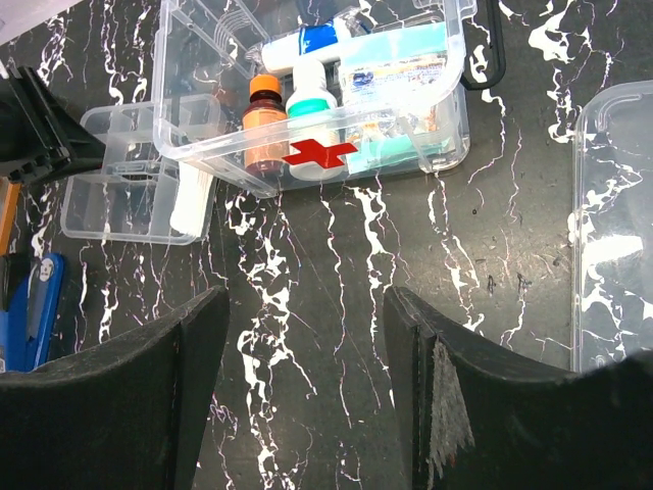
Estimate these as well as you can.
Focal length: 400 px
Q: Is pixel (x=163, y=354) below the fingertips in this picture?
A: yes
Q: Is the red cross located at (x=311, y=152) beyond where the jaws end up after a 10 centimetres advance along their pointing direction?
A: yes
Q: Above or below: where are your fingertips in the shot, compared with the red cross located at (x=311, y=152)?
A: below
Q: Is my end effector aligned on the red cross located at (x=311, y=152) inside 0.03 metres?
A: no
